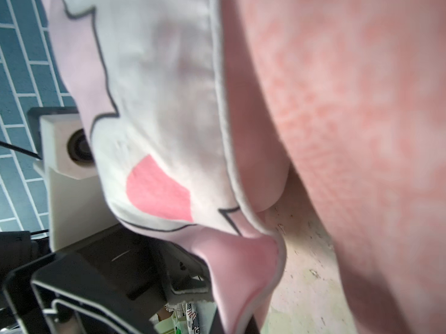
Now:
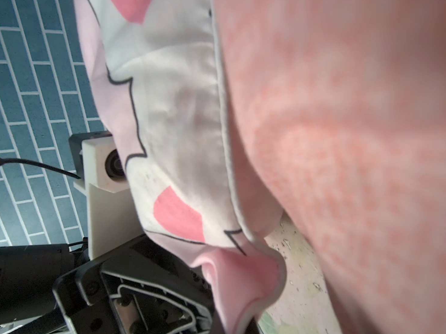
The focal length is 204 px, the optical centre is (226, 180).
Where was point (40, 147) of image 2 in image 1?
[7, 124]
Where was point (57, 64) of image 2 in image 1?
[22, 28]
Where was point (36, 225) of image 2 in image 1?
[5, 210]
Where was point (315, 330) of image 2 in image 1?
[309, 318]
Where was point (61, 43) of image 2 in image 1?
[27, 5]
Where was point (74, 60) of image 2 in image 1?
[44, 25]
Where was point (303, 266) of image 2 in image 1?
[299, 252]
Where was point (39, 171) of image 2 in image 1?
[6, 151]
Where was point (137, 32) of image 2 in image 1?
out of view
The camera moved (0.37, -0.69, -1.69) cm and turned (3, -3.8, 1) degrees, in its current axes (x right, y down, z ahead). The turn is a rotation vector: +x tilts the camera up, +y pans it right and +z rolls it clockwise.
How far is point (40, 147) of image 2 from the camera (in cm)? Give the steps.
In image 1: (7, 124)
Lens distortion: small
Without the rotation = (7, 124) rotated by (-3, 3.8, -1) degrees = (36, 142)
Disparity in y = 142 - 147 = -5 px, too small to triangulate
Depth by eye ≈ 51.9 cm
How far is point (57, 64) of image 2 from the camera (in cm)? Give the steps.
In image 1: (22, 28)
Lens distortion: small, but non-square pixels can throw off triangulation
Depth by eye ≈ 50.8 cm
